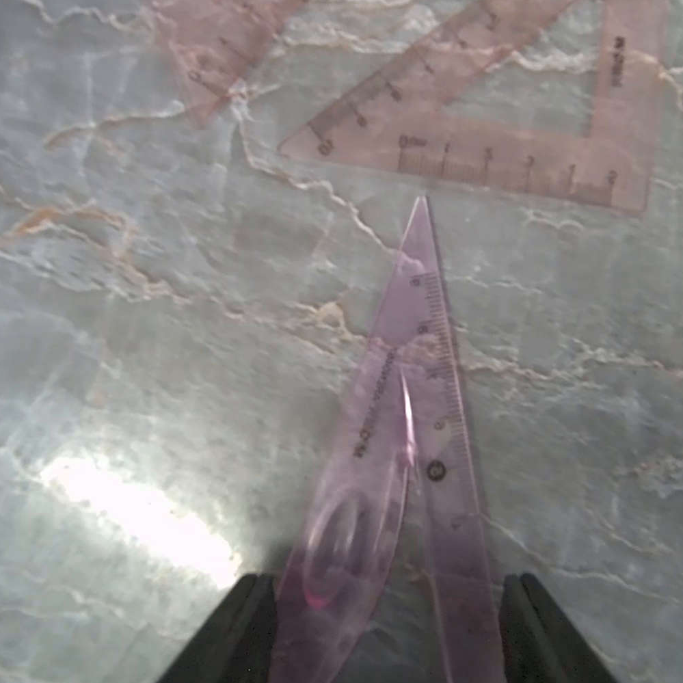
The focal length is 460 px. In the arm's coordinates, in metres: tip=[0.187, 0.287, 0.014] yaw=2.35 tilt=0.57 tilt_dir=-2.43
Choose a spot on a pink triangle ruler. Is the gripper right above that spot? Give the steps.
Pink triangle ruler: pixel (401, 454)
Where the gripper would land: (384, 596)
Gap right in the picture ≈ 0.003 m
Gap up in the picture ≈ 0.029 m
Picture right, in the arm's axes = (cos(yaw), sin(yaw)) = (cos(2.35), sin(2.35)) = (-0.703, 0.711)
Picture up, in the arm's axes = (-sin(yaw), cos(yaw)) = (-0.711, -0.703)
Move = gap right * picture right + gap up * picture up = 0.003 * (-0.703, 0.711) + 0.029 * (-0.711, -0.703) = (-0.023, -0.018) m
Target = tip + move = (0.187, 0.287) + (-0.023, -0.018) = (0.164, 0.269) m
Length of the move = sqrt((-0.023)^2 + (-0.018)^2) = 0.029 m
Lined up (within 0.02 m)? 0.029 >= 0.02, so no
